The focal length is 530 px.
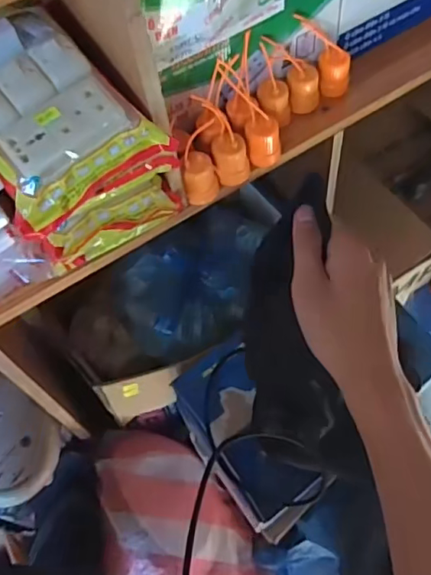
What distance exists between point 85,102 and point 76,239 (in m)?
0.133

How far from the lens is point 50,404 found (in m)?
0.760

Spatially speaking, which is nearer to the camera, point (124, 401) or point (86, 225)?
point (86, 225)

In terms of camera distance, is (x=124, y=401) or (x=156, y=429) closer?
(x=124, y=401)

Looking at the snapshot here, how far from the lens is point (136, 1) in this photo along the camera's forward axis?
14.91 inches

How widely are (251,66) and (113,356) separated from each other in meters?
0.476

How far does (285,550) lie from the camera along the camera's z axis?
900 mm

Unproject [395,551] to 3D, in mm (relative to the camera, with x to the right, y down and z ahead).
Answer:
(118, 171, 365)

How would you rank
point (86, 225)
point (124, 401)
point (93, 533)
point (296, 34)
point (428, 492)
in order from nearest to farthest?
1. point (428, 492)
2. point (86, 225)
3. point (296, 34)
4. point (124, 401)
5. point (93, 533)

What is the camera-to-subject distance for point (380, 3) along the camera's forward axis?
25.48 inches

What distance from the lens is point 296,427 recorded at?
19.02 inches

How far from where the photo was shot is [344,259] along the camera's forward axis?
1.238 ft

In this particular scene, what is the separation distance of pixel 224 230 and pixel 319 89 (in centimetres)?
26.2

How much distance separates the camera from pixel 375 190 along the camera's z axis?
90.7 cm

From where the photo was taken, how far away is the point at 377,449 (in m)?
0.369

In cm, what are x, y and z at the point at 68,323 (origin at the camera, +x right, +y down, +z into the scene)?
(-24.2, 5.6, 89.7)

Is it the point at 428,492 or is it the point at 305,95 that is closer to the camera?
the point at 428,492

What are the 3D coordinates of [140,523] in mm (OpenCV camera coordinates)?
(-108, 337, 811)

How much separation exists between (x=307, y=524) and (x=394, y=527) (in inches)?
21.85

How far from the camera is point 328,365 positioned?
376mm

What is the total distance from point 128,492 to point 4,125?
1.946 feet

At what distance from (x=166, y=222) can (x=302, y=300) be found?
0.250 meters

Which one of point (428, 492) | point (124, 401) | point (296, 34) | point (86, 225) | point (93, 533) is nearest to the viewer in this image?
point (428, 492)
